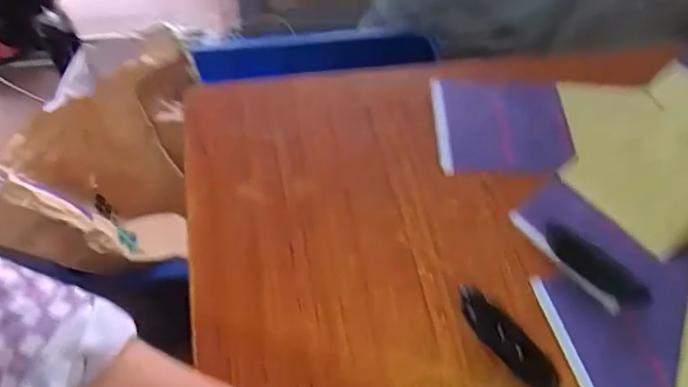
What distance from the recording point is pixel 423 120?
16.61 inches

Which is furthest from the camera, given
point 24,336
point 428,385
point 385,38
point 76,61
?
point 385,38

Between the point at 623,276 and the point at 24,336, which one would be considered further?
the point at 623,276

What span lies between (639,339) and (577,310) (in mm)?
41

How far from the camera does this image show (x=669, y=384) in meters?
0.34

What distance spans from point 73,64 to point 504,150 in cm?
63.5

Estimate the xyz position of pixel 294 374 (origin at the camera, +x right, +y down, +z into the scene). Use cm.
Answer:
(-3.1, 11.5, 33.2)

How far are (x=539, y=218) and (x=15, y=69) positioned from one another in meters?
1.17

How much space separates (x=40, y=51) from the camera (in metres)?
1.12

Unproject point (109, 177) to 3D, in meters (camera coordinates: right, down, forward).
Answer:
(-0.328, -0.022, 0.735)

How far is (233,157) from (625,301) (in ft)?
1.00

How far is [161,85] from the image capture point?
69.0cm

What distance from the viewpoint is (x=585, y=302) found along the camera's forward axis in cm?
37.5

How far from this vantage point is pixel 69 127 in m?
0.68

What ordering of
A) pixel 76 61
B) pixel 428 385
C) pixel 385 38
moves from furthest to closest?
pixel 385 38, pixel 76 61, pixel 428 385

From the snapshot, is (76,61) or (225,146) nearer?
(225,146)

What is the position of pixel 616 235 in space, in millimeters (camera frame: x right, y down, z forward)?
(207, 32, 399)

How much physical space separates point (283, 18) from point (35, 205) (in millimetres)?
734

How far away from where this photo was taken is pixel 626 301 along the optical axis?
366 mm

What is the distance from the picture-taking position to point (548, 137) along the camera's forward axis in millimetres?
437

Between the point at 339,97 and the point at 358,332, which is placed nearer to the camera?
the point at 358,332

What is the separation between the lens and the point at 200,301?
1.124ft

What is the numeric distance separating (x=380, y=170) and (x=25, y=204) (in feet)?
1.30
